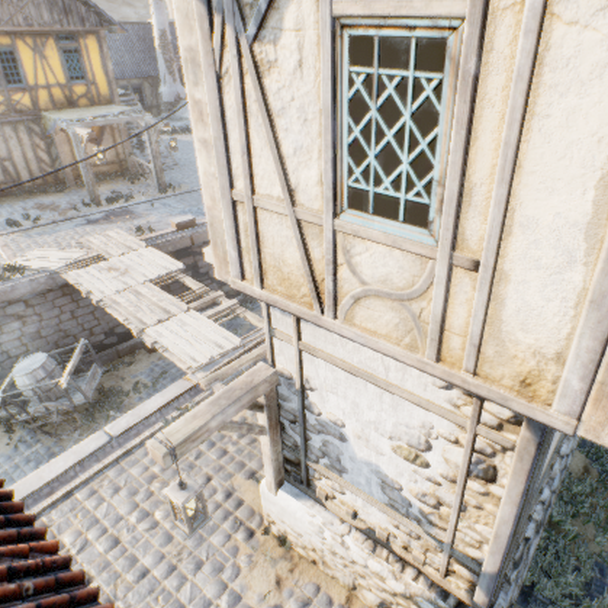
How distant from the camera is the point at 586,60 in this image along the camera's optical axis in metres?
2.13

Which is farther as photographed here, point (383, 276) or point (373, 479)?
point (373, 479)

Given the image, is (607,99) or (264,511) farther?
(264,511)

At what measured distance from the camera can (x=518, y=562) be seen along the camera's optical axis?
522cm

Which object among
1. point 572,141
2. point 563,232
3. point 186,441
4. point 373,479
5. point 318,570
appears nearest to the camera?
point 572,141

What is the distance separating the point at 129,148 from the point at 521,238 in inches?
890

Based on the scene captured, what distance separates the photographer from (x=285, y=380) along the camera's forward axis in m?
5.48

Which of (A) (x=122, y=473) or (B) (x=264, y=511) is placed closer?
(B) (x=264, y=511)

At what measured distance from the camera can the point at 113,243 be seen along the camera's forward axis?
15.5 m

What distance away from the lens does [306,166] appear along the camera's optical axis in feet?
11.9

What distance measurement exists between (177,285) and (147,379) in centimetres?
352

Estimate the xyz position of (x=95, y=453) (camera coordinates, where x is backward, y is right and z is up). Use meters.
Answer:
(-8.30, -3.48, -2.52)

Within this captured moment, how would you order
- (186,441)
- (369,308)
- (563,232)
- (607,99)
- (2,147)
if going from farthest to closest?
(2,147), (186,441), (369,308), (563,232), (607,99)

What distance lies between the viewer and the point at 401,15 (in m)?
2.62

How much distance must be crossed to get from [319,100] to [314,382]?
2.93 meters

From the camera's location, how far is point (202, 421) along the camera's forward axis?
472 centimetres

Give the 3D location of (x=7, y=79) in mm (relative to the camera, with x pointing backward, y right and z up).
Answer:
(-18934, -11150, 8598)

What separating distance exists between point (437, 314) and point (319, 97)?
176 cm

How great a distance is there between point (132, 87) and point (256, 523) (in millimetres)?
32493

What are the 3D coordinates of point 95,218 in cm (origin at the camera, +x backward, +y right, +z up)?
(-1810, -762, 319)

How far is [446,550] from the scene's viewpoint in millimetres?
4768

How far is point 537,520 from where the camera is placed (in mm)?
5638

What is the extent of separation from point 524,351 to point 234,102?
9.72 ft
